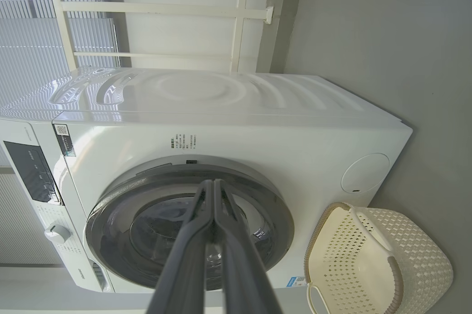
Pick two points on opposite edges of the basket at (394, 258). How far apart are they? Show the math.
Real size ≈ 27.9 cm
Edges: (305, 258), (446, 258)
Size in the image = 446 − 305 = 141 px
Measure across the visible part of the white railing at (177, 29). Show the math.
Real size ≈ 75.6 cm
Edges: (59, 29), (242, 29)
Size in the image = 242 − 59 = 183 px
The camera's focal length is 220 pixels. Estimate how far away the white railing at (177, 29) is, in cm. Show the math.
Depth = focal length × real size / size in the image = 220 × 75.6 / 183 = 90.9 cm
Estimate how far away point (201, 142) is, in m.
0.387
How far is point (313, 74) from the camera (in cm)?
78.0
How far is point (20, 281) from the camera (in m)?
1.764
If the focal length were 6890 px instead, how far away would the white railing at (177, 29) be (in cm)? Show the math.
Depth = focal length × real size / size in the image = 6890 × 75.6 / 183 = 2846.4 cm
